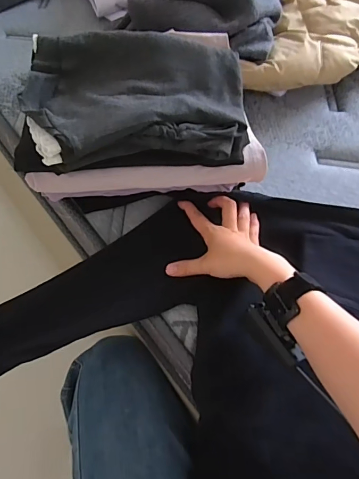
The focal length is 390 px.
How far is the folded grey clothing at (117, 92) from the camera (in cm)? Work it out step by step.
Edge pixels: (19, 105), (242, 95)
Actual size ≈ 27.1 cm
Size in pixels = √((242 - 19)² + (105 - 95)²) = 223 px
Depth = focal length × actual size / size in pixels = 390 × 27.1 / 223 = 47.4 cm
